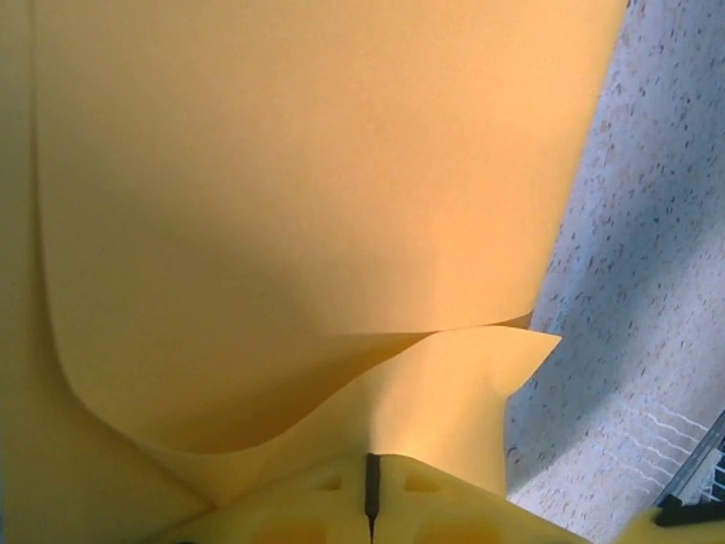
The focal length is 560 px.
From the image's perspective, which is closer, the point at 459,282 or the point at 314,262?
the point at 314,262

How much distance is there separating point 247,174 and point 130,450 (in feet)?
0.11

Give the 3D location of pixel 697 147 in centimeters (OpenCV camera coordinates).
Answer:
(10.2, -3.8, 16.7)

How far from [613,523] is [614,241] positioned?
0.698 ft

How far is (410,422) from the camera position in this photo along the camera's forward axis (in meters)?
0.10

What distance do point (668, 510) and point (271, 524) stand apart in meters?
0.11

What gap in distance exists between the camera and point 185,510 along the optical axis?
70 millimetres

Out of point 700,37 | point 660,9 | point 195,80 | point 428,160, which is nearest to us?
point 195,80

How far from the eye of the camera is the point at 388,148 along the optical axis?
0.240 feet

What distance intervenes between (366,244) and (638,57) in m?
0.08

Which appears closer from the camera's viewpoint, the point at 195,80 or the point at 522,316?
the point at 195,80

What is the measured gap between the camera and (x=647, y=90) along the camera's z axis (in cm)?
12.5

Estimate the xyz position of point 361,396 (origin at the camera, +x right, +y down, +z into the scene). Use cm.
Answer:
(0.0, 2.0, 8.7)

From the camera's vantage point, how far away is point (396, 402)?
0.308 feet

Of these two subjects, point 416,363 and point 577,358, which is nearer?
point 416,363

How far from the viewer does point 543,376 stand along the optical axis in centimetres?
14.1

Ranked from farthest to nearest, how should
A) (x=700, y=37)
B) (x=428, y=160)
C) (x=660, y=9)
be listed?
(x=700, y=37)
(x=660, y=9)
(x=428, y=160)

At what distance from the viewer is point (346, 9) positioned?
0.200 ft

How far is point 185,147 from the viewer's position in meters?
0.05

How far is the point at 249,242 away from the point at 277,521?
35 millimetres

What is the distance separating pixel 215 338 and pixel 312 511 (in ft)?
0.09

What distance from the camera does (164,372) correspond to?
6.1 centimetres

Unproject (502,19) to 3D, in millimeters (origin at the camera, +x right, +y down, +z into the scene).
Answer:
(20, -37, 80)
